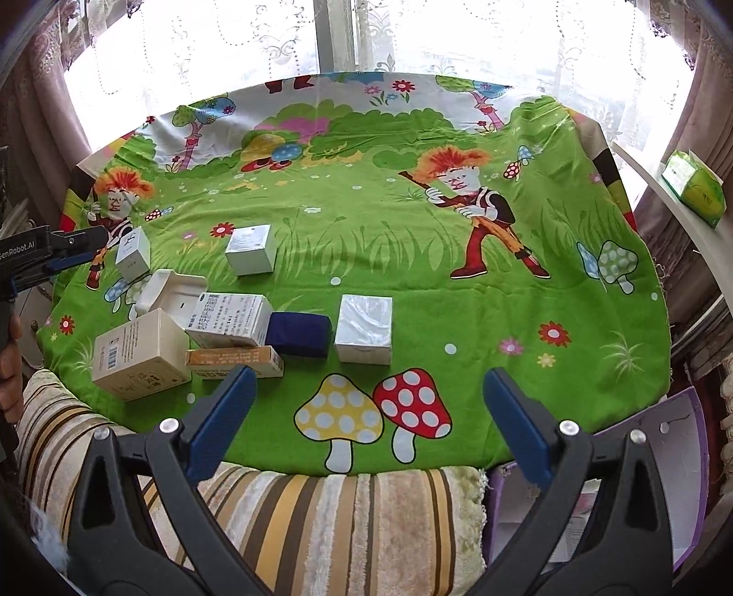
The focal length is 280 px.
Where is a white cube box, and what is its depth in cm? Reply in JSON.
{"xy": [365, 317], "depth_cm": 20.5}
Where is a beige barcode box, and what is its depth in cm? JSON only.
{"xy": [141, 356], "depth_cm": 16.4}
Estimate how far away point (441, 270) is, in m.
0.274
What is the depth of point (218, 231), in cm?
33.6
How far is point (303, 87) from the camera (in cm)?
45.6
